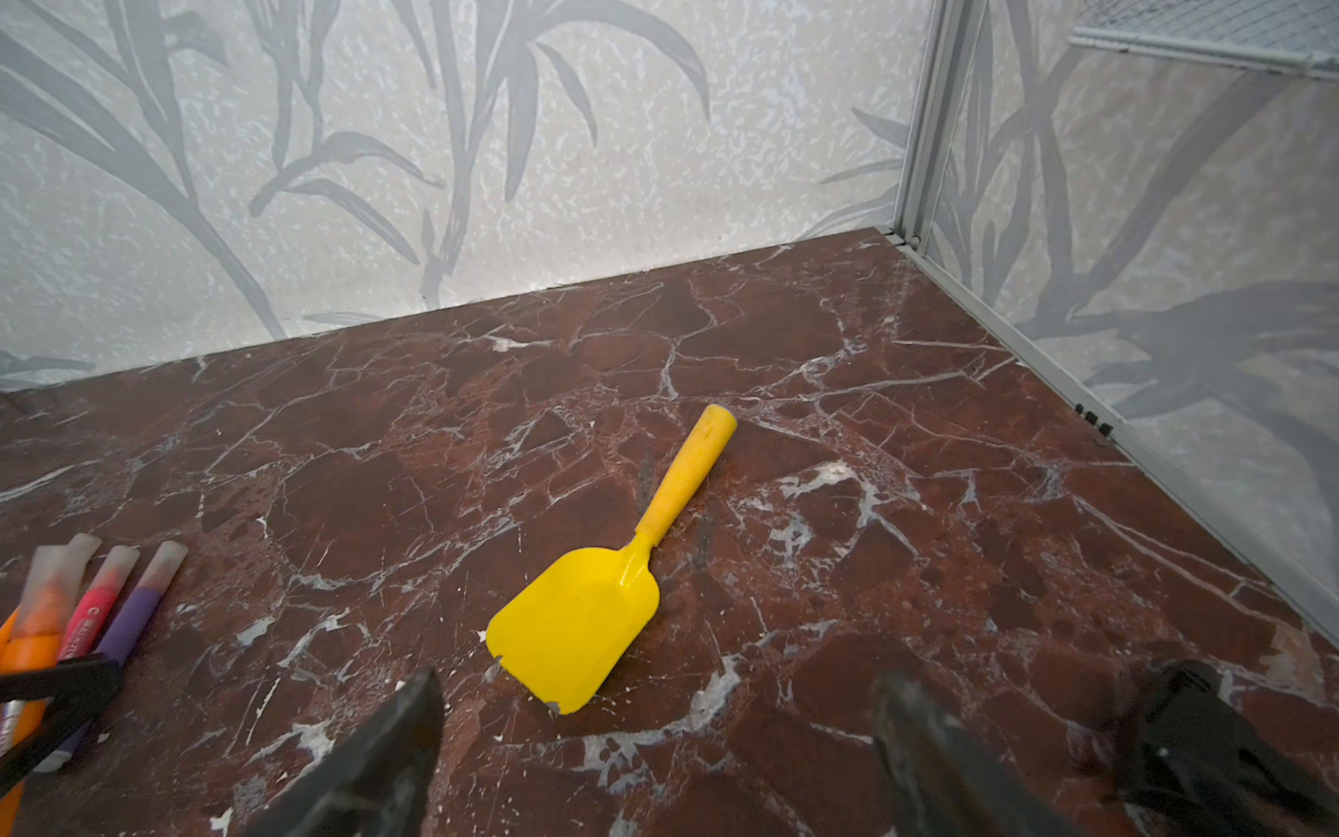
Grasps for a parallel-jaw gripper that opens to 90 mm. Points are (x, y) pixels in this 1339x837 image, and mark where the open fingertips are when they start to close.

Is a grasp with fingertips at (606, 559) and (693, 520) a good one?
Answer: No

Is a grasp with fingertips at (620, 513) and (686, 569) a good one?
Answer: Yes

